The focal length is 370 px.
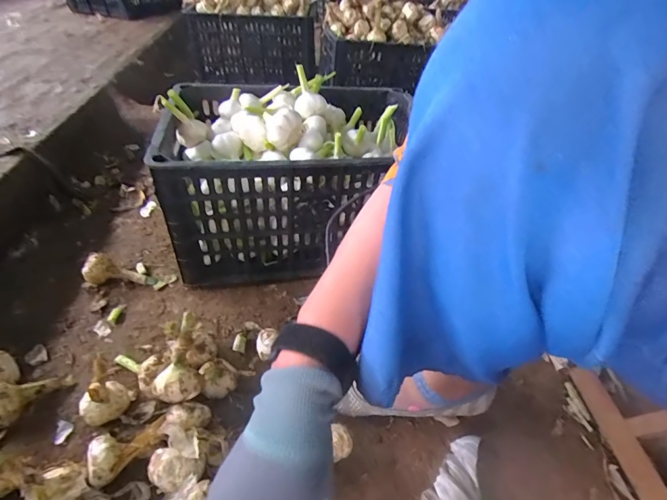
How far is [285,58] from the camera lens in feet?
4.42

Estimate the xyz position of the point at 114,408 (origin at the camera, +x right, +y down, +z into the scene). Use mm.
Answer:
(-251, 181, 421)

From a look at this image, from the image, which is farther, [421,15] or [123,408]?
[421,15]

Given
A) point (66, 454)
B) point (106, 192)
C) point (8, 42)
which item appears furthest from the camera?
point (8, 42)

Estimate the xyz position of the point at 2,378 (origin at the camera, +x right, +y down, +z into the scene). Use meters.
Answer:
(-0.386, 0.150, 0.428)

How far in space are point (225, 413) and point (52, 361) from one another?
0.25 meters

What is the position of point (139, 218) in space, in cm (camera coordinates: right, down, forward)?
(-38.2, -6.1, 72.1)

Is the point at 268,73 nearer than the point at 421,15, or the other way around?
the point at 421,15

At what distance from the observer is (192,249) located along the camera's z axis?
55.6cm

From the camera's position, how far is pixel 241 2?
52.03 inches

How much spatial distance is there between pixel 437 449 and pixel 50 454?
43.6 centimetres

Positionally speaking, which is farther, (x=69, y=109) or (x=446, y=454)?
(x=69, y=109)

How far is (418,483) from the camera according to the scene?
1.366ft

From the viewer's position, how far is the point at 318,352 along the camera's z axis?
243 mm

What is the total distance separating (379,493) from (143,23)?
1738mm

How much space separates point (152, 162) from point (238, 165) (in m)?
0.11

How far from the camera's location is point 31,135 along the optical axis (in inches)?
27.82

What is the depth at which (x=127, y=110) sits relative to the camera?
92.7cm

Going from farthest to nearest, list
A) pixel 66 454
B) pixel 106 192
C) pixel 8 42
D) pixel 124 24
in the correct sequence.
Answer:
pixel 124 24 → pixel 8 42 → pixel 106 192 → pixel 66 454

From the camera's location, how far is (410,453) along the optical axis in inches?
17.31

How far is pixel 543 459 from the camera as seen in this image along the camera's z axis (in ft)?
1.47

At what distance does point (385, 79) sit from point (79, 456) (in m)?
1.09

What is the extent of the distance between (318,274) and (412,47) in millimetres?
834
